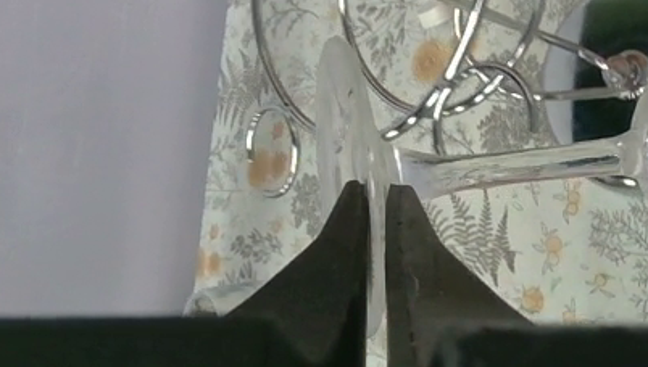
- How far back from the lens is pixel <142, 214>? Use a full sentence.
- The distance between the lens and pixel <142, 214> is 35.7 inches.
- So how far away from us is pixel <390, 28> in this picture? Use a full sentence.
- Along the camera's viewing axis, pixel <390, 28> is 25.2 inches out.
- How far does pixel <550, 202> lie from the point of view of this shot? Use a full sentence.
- From the viewpoint of this photo, pixel <550, 202> is 19.3 inches away.
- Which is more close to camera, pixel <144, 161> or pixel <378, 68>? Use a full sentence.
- Comparing how far pixel <144, 161> and pixel <378, 68> are from the camera, the nearer is pixel <378, 68>.
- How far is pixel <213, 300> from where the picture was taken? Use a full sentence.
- In this image, the depth of pixel <213, 300> is roughly 34.1 inches.
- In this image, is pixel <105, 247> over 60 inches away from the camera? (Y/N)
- N
